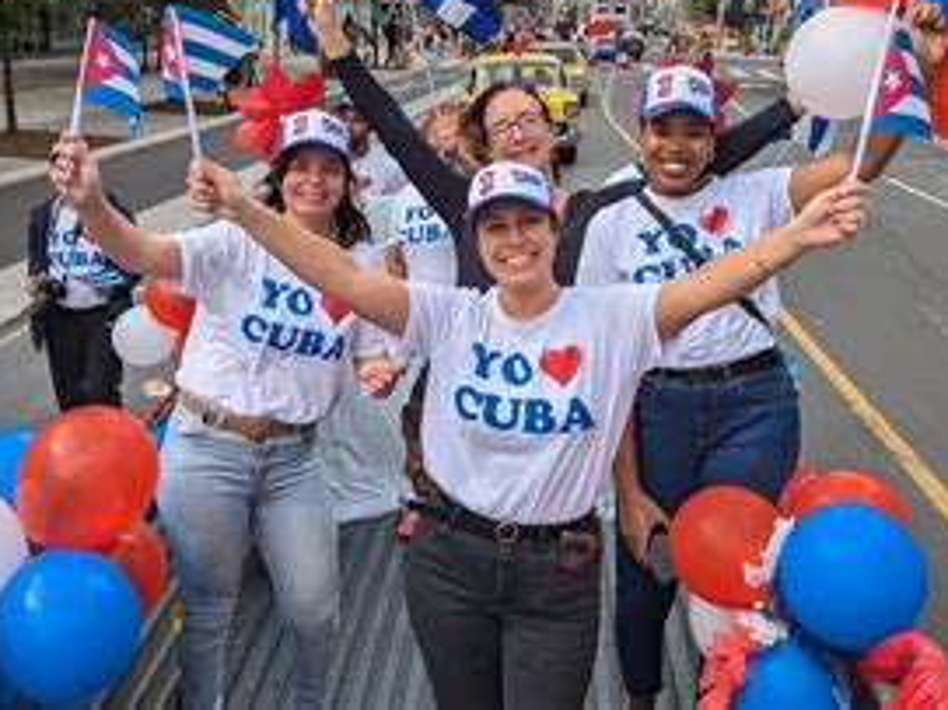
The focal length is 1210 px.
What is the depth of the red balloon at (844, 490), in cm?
349.4
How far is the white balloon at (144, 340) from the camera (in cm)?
487.3
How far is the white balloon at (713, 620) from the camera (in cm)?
337.2
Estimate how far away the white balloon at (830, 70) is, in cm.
322.5
